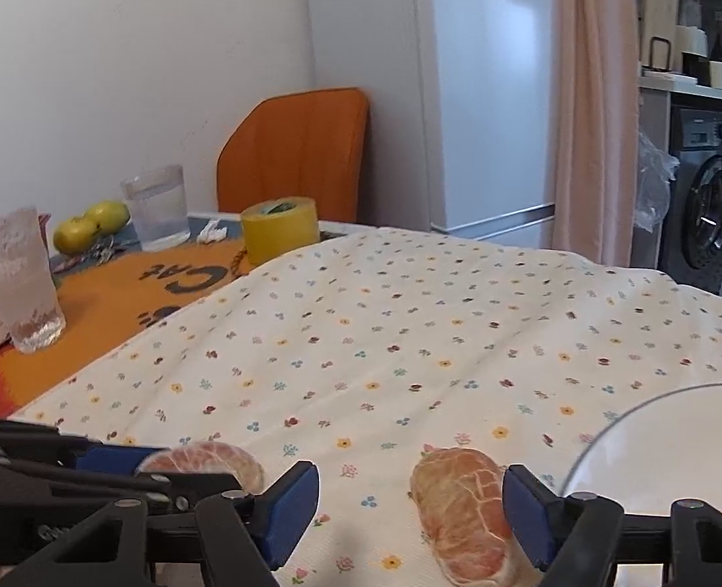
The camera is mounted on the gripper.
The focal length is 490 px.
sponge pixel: sponge not visible
white plate position in the image: 693,440
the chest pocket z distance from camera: chest pocket not visible
